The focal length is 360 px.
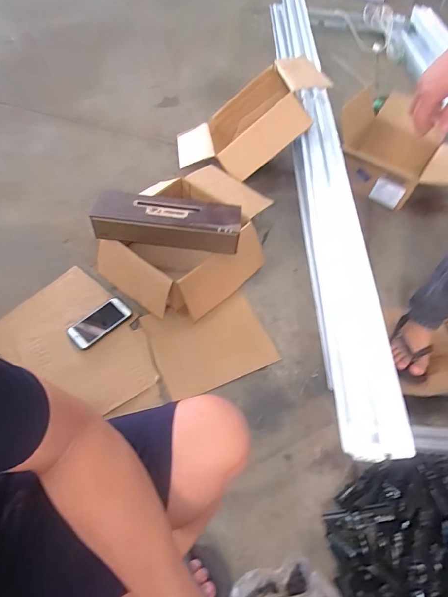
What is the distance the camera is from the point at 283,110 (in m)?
1.113

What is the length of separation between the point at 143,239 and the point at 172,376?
0.370 metres

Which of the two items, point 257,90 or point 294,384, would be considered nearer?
point 294,384

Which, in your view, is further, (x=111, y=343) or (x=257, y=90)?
(x=257, y=90)

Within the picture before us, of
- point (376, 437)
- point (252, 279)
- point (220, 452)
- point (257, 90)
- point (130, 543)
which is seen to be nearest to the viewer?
point (130, 543)

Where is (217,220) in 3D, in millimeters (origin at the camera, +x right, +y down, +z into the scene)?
(-19, -205, 920)

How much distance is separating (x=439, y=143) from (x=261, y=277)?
3.017 feet

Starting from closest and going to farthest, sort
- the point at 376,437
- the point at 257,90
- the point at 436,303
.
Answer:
the point at 376,437 → the point at 436,303 → the point at 257,90

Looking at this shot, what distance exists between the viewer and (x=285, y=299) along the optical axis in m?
1.071

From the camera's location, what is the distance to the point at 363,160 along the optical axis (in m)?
1.223

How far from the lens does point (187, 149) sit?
142.0 cm

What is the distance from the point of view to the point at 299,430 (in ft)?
2.812

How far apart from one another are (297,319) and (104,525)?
0.742 meters

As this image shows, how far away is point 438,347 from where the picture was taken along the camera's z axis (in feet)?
3.226

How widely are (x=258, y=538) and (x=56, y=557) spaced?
40.9 cm

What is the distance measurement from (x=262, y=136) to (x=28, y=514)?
1.111 m

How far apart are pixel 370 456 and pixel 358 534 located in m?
0.182

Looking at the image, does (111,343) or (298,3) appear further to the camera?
(298,3)

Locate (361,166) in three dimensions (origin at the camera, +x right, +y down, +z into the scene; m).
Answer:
(0.480, -0.467, 1.247)

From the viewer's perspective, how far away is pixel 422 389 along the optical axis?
865 millimetres

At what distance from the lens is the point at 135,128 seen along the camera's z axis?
5.136ft

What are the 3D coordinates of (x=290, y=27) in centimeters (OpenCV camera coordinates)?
(42.3, -175.1, 222.4)

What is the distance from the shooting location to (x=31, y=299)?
1017mm
